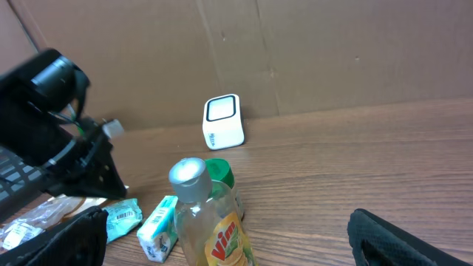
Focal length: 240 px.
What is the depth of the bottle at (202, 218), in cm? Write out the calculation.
Physical size ≈ 5.2 cm
Edges: (176, 228), (235, 206)
Apparent size = √((235 − 176)² + (228 − 206)²) = 63 px
Depth = focal length × physical size ÷ apparent size = 240 × 5.2 ÷ 63 = 19.8 cm
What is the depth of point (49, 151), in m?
0.295
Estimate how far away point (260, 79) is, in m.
0.608
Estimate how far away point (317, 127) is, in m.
0.528
